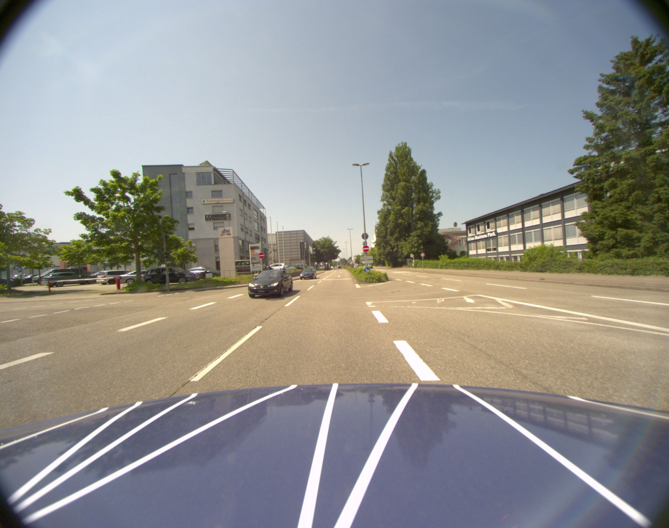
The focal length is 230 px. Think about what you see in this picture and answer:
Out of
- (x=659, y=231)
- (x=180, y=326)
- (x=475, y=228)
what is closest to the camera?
(x=180, y=326)

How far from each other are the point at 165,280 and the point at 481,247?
53.5 m

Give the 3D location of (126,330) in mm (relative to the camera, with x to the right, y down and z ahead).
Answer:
(-5792, 1772, 6513)

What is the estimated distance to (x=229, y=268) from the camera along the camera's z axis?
22497mm

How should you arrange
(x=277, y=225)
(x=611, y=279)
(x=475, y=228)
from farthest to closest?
(x=475, y=228)
(x=277, y=225)
(x=611, y=279)

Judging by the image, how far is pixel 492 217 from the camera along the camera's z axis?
1773 inches

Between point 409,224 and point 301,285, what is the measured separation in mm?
45653

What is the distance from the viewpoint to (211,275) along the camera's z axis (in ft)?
64.0

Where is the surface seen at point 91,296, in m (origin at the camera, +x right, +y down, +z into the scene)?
(-17.30, 2.09, 16.61)

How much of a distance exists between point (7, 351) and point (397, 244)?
192 feet

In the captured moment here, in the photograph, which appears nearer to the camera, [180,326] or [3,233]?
[180,326]

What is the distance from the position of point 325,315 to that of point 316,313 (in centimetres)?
62

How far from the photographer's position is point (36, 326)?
7.43 m

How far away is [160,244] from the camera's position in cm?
1782

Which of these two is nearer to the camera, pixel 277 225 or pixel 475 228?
pixel 277 225

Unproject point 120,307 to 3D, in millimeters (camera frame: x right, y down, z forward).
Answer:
(-9604, 1847, 10477)

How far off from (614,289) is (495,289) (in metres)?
4.77

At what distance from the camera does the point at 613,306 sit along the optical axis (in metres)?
7.84

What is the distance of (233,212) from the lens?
42.2 meters

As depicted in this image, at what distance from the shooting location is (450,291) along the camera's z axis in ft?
43.0

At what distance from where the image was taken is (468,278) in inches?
841

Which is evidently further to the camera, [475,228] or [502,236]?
[475,228]

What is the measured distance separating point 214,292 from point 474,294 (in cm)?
1594
